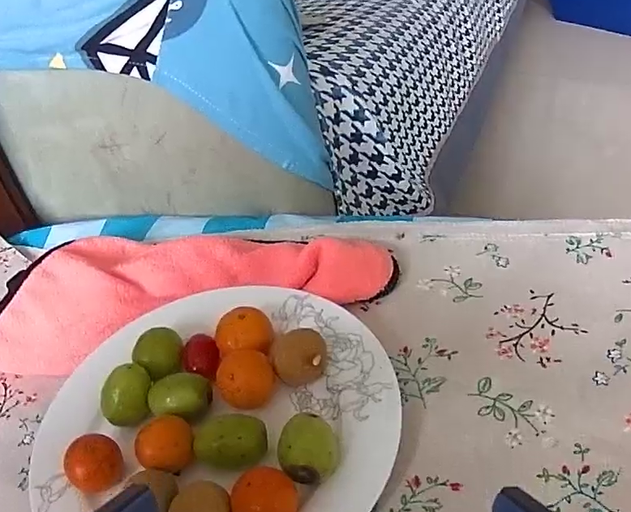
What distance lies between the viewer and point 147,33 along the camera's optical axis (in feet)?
1.328

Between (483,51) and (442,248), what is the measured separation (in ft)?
2.475

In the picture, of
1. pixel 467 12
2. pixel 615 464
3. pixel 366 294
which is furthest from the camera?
pixel 467 12

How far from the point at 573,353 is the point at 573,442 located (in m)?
0.058

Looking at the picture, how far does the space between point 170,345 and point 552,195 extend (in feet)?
2.657

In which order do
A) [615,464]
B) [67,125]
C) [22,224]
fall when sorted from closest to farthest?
[615,464] → [67,125] → [22,224]

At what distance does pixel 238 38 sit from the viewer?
0.390 metres

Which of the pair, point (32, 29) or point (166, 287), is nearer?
point (166, 287)

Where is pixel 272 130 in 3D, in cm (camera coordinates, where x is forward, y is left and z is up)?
(43.2, 3.1, 9.2)

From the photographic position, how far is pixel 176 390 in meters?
0.301

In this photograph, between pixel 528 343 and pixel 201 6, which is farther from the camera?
pixel 201 6

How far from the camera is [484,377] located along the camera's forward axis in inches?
11.96

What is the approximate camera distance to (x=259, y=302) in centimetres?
36.3

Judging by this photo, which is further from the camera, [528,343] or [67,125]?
[67,125]

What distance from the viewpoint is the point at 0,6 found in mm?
434

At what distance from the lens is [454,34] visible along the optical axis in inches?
33.07

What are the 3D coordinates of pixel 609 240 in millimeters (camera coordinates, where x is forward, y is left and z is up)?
(362, -190, 16)

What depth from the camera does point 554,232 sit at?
0.382 meters

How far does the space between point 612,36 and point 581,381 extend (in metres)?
1.533

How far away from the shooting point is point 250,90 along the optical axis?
16.25 inches

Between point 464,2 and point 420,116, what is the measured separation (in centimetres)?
30.7

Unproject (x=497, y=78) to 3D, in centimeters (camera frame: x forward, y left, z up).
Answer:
(134.2, -42.2, 42.8)

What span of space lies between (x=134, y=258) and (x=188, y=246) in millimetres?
44
